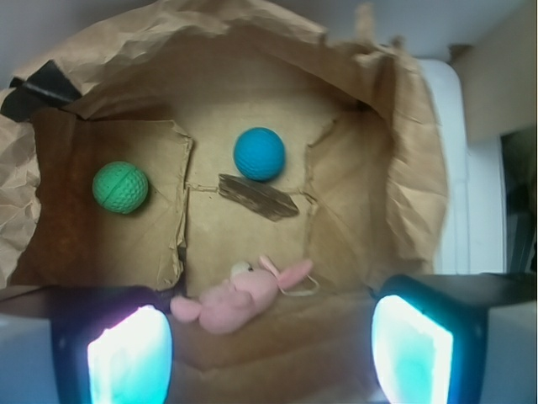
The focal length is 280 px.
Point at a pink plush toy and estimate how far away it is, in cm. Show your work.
Position in the image: (239, 296)
Opposite edges: (188, 322), (309, 260)
Size in pixels = sqrt((309 - 188)^2 + (322 - 260)^2) = 136 px
Actual size ≈ 10.1 cm
Depth = focal length * actual size / size in pixels = 280 * 10.1 / 136 = 20.8 cm
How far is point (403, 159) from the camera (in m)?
0.130
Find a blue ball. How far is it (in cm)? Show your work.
Position in the image: (260, 153)
Opposite edges: (259, 127), (259, 181)
Size in pixels = 181 - 127 = 54 px
Actual size ≈ 4.0 cm
Depth = focal length * actual size / size in pixels = 280 * 4.0 / 54 = 20.7 cm
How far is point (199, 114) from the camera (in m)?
0.238
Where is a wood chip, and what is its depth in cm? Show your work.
Position in the image: (258, 197)
Opposite edges: (218, 181), (297, 214)
Size in pixels = sqrt((297 - 218)^2 + (214 - 181)^2) = 86 px
Actual size ≈ 6.9 cm
Depth = focal length * actual size / size in pixels = 280 * 6.9 / 86 = 22.5 cm
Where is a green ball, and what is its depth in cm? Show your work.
Position in the image: (120, 188)
Opposite edges: (93, 180), (148, 194)
Size in pixels = sqrt((148 - 93)^2 + (194 - 180)^2) = 57 px
Actual size ≈ 4.0 cm
Depth = focal length * actual size / size in pixels = 280 * 4.0 / 57 = 19.6 cm
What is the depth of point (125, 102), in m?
0.231
